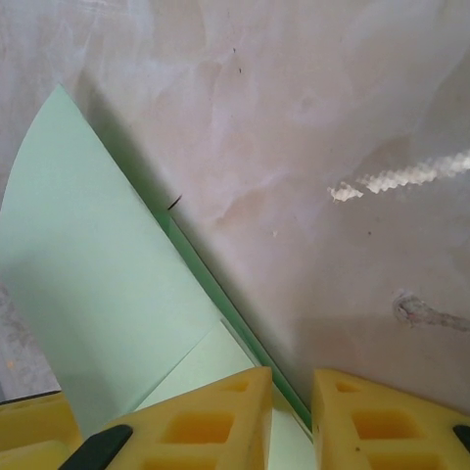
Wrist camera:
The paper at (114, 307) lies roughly 64 millimetres from the fingertips.
